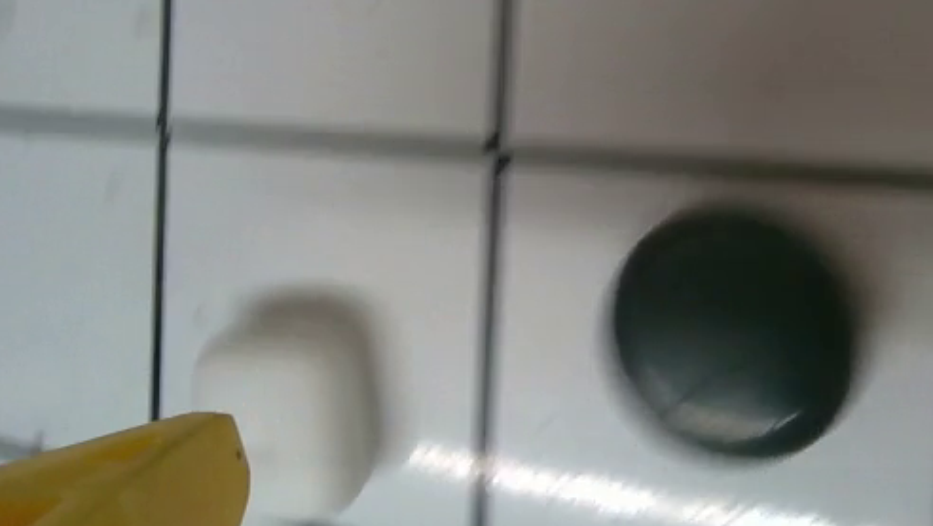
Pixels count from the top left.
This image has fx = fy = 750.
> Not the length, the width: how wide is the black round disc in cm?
4.5 cm
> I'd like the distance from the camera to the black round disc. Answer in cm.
13.9 cm
